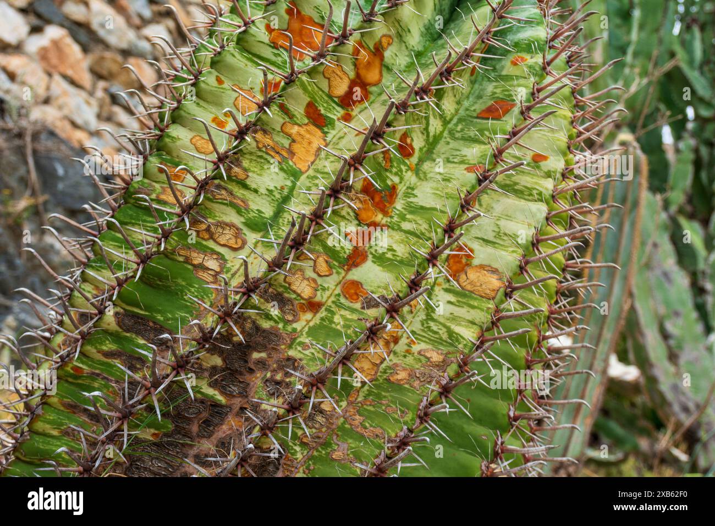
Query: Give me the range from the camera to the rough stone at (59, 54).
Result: approximately 96.0 cm
